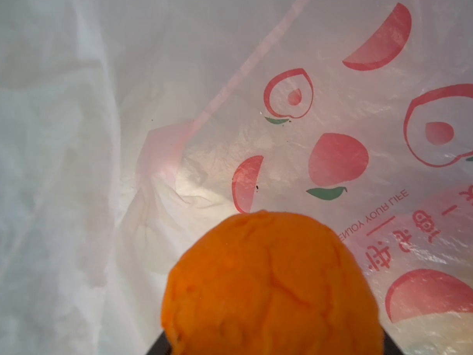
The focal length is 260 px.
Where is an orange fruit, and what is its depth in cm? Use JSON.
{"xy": [273, 295], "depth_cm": 6.5}
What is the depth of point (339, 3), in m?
0.26
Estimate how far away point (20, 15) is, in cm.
34.0
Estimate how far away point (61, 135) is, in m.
0.34
